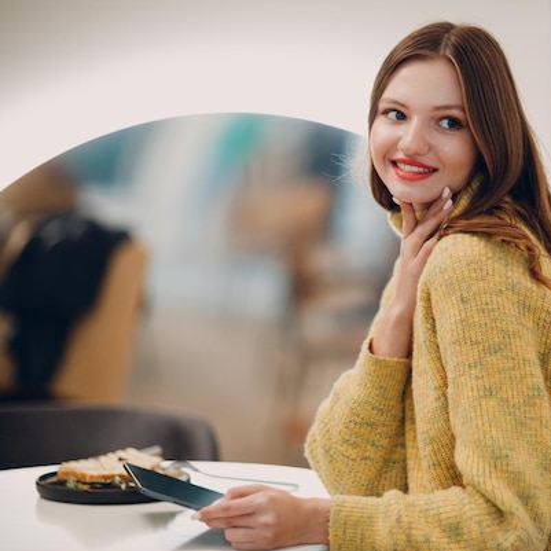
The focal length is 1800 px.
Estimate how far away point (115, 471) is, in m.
2.43
